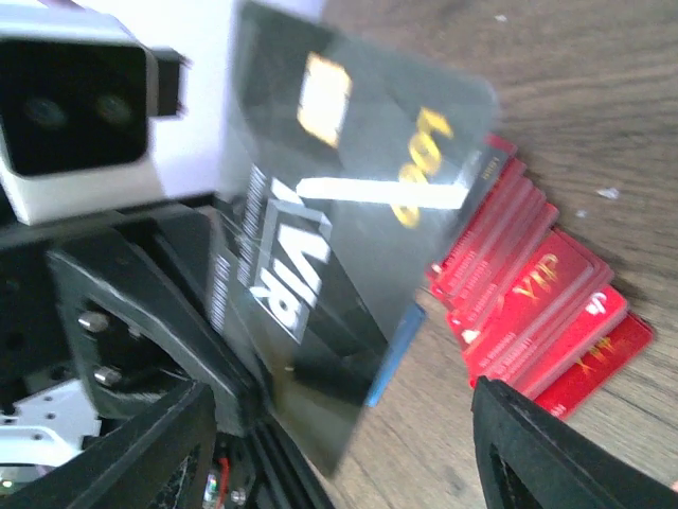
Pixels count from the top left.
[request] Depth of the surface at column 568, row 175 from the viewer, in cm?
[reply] The surface at column 568, row 175 sits about 23.6 cm away.
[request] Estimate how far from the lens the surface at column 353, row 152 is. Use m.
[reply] The depth is 0.065 m.
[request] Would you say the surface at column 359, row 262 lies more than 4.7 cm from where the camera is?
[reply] Yes
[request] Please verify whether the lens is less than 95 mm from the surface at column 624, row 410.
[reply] No
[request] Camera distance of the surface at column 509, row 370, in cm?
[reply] Close to 22.1 cm.
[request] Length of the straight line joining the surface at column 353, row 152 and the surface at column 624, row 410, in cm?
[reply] 19.3 cm or so.
